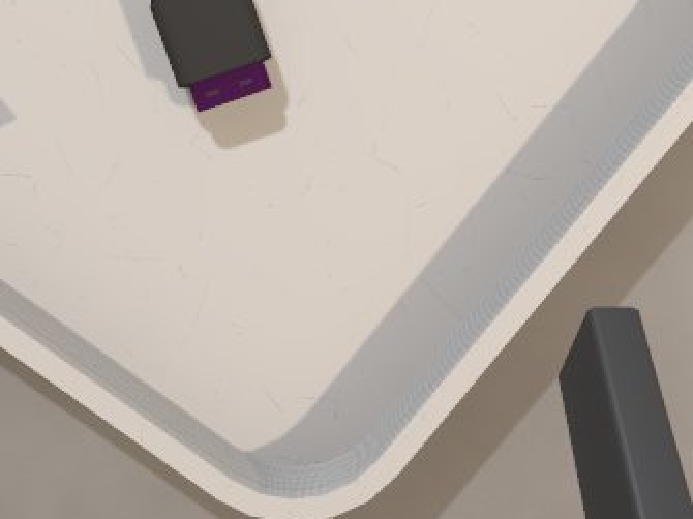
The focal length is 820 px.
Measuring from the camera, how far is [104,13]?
249 mm

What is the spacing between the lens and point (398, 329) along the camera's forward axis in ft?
0.897

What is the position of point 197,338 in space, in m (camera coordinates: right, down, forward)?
(-0.049, 0.026, 0.271)

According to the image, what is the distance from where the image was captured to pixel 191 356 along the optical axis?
273 mm

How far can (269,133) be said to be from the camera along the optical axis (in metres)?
0.258

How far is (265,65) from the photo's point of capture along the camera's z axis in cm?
25.4

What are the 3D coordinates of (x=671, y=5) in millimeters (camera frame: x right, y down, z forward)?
(102, -80, 255)

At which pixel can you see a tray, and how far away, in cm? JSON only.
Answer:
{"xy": [315, 199], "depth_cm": 26.3}

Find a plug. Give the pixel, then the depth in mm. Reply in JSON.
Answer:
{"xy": [212, 34], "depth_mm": 238}

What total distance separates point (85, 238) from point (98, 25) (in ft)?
0.222

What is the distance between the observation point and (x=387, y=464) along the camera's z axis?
0.850ft

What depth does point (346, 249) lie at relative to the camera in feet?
0.876

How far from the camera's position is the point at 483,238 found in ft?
0.879
